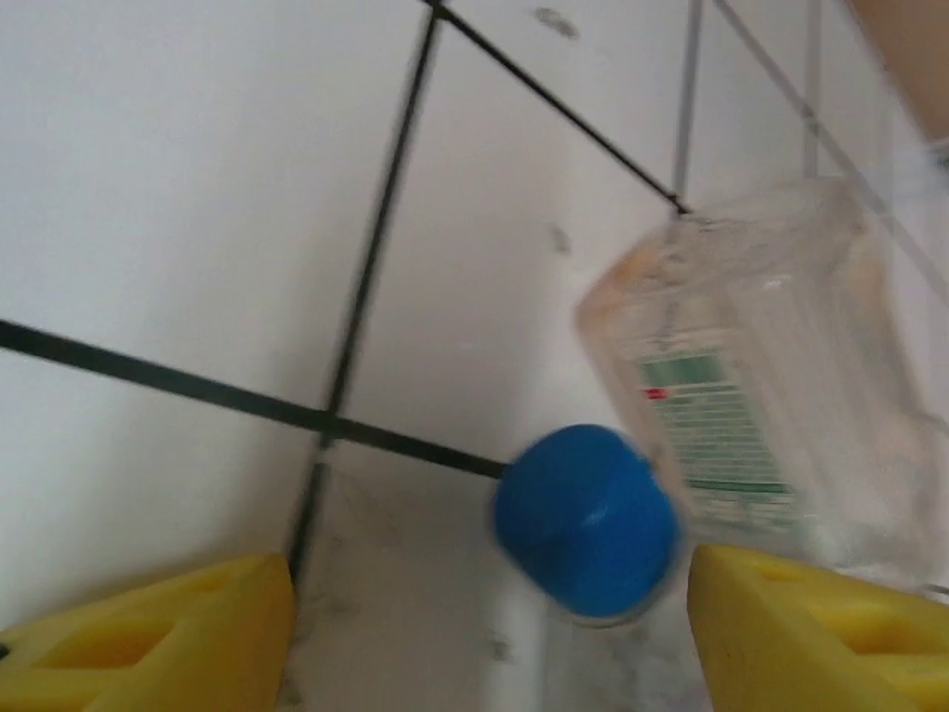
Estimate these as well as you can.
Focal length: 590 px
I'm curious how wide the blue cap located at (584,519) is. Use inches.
Approximately 1.3 inches.

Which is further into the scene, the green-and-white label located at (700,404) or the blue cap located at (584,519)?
The more distant is the green-and-white label.

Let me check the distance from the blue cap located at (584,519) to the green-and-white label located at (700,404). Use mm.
The distance is about 56 millimeters.

